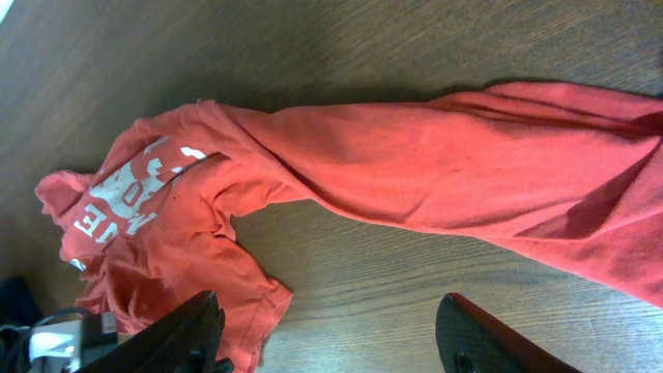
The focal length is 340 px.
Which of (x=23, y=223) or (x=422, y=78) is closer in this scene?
(x=422, y=78)

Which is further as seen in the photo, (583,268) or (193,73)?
(193,73)

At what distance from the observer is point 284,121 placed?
0.767 feet

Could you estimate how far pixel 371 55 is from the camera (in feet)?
0.71

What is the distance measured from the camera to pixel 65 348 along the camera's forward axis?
0.26 m

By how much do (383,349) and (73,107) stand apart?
0.40 metres

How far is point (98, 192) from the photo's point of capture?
33.0 centimetres

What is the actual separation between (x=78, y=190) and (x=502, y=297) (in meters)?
0.43

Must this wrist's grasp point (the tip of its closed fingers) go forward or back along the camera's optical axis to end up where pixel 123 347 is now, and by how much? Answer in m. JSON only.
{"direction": "back", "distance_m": 0.033}

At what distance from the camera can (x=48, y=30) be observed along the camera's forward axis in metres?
0.35

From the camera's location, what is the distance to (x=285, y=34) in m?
0.24

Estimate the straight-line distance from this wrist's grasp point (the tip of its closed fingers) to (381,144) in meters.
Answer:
0.14

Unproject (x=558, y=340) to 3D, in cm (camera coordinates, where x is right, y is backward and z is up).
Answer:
(14.6, -21.1, -9.8)

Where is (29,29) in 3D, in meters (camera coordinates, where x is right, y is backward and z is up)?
(-0.322, -0.360, 0.168)

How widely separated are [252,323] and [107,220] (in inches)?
7.25

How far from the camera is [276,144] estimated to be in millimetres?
231

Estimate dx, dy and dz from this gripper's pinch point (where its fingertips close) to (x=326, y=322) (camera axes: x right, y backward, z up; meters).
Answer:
(-0.001, -0.193, -0.083)

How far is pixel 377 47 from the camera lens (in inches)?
8.37

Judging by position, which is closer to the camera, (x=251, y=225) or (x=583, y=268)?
(x=583, y=268)

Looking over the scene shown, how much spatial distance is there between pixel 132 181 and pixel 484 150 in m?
0.29

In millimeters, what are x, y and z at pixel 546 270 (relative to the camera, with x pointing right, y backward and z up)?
(133, -204, -52)

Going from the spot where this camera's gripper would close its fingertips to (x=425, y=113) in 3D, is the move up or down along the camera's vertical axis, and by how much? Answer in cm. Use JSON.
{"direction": "up", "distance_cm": 7.8}

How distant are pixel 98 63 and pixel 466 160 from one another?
349 millimetres

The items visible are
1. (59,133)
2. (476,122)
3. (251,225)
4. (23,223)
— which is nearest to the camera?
(476,122)

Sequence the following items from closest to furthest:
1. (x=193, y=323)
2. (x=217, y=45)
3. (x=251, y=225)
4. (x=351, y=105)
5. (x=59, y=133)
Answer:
1. (x=193, y=323)
2. (x=351, y=105)
3. (x=217, y=45)
4. (x=251, y=225)
5. (x=59, y=133)

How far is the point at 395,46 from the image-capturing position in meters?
0.21
